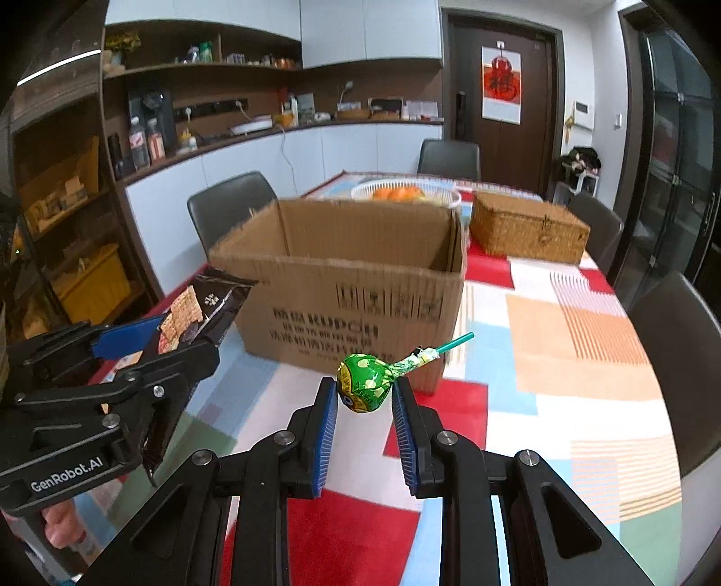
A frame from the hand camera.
Is the spot at [393, 472] nearer to the point the photo was taken from than the spot at [512, 164]? True or false?
=> true
Is the spot at [304, 380] nearer to the point the photo was taken from than the spot at [375, 279]? True or false?
=> false
Is the spot at [449, 123] nearer to the point the photo was taken from than the spot at [384, 452]? True or false?
=> false
depth of the spot at [408, 330]
(Unit: meters) Reply in plain English.
=> About 0.224 m.
distance the spot at [512, 164] and the spot at [375, 279]
(Unit: meters) Reply in plain English.
=> It's about 2.434 m.
The spot at [304, 380] from the spot at [408, 330], distance? (Unit: meters) Reply in plain English.
=> It comes to 0.143 m.
If I drew a straight line from the spot at [449, 123] to the spot at [393, 472], how long would it be? (Unit: meters) Reply in plain English.
=> About 2.322 m, straight-line.
